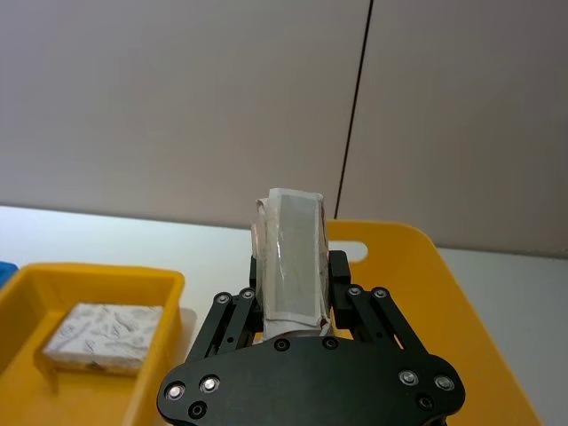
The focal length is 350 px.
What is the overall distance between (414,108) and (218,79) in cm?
25.1

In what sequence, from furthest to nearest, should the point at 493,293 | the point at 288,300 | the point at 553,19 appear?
the point at 493,293 → the point at 553,19 → the point at 288,300

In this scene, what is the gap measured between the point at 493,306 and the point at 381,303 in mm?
412

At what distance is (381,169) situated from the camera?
49.7 cm

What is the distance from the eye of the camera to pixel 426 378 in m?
0.104

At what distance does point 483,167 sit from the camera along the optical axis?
480 mm

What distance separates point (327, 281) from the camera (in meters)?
0.157

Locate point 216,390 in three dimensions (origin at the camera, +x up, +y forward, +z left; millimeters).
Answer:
(-54, 105, 21)

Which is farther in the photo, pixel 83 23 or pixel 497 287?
pixel 497 287

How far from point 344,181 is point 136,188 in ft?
1.074

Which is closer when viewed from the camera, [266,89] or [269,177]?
[266,89]

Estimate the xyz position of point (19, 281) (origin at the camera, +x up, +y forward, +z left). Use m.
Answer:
(-0.073, 0.364, 0.280)

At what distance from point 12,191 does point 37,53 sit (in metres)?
0.256

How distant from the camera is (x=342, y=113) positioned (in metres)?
0.454

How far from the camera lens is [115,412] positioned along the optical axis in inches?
12.49

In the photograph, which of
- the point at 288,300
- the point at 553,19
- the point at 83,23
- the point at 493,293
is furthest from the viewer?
the point at 493,293

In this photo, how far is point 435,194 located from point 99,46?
0.492 meters

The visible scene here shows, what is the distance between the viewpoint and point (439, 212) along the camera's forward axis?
1.743 feet

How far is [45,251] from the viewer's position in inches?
19.50

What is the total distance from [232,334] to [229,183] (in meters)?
0.415

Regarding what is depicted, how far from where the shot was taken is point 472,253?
0.561 meters

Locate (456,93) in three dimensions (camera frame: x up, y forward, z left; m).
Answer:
(0.146, 0.426, -0.210)

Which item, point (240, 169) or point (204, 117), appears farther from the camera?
point (240, 169)
